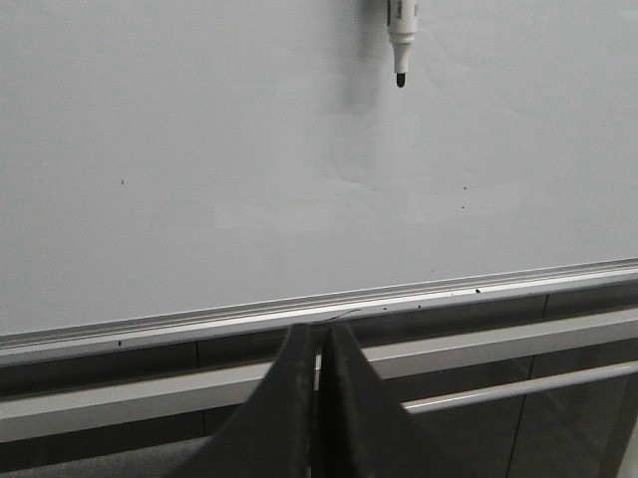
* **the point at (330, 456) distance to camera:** 8.1 cm.
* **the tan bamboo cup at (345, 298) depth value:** Can't see any tan bamboo cup.
